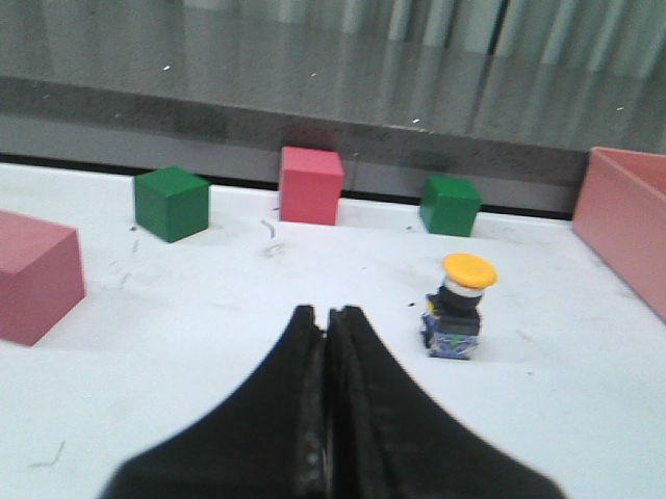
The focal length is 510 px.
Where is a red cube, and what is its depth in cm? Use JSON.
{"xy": [310, 174], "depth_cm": 49.4}
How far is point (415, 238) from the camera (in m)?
0.534
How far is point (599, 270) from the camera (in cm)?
53.5
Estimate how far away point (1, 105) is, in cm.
50.7
